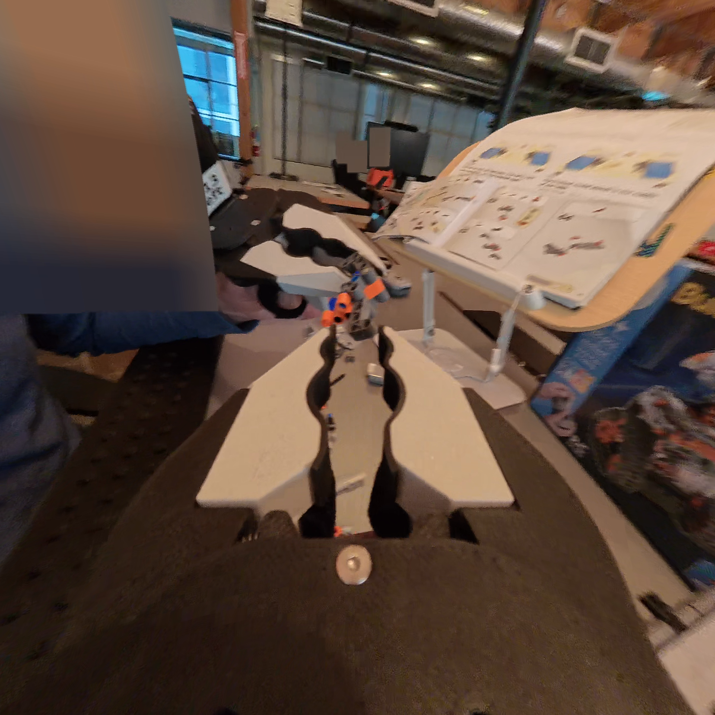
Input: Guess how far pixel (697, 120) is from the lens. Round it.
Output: 13 inches
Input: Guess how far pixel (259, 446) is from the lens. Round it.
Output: 3 inches
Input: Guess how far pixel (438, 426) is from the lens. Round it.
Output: 3 inches
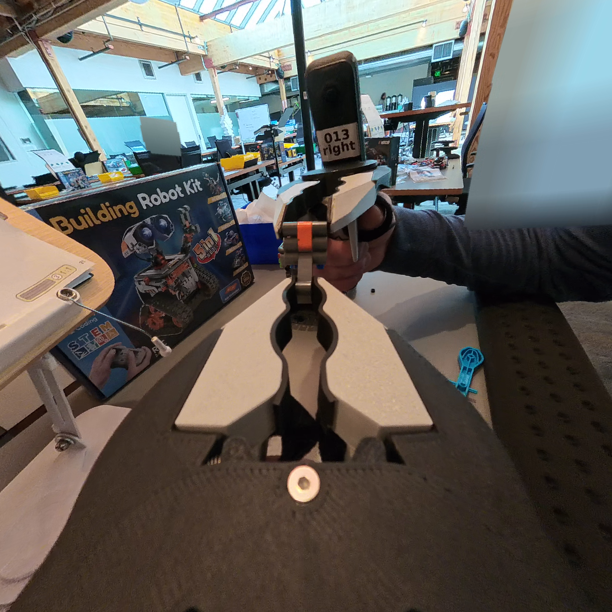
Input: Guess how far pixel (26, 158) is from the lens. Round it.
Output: 196 inches
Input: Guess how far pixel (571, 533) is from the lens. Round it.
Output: 7 inches
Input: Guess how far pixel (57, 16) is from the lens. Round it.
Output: 157 inches
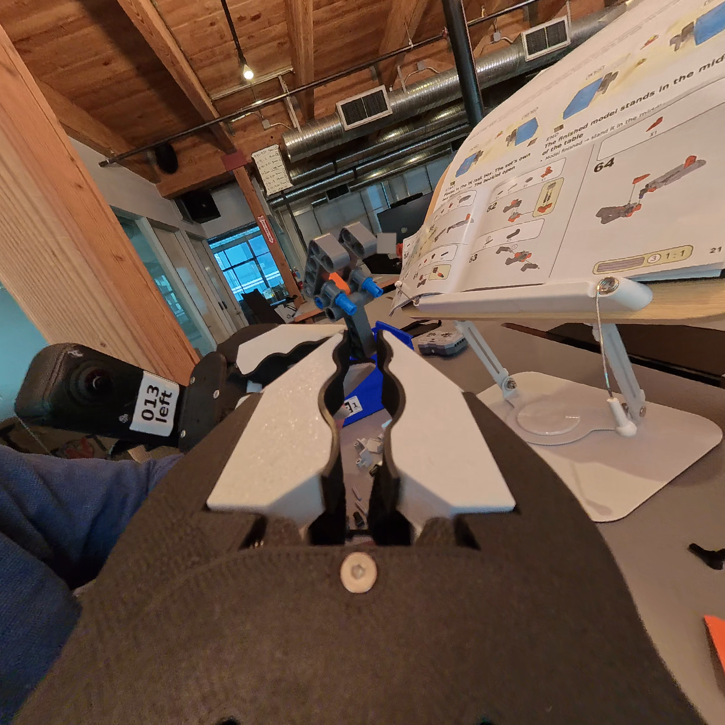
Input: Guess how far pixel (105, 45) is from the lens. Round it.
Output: 102 inches
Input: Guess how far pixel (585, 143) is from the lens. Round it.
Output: 10 inches
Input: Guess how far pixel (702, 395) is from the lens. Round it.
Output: 12 inches
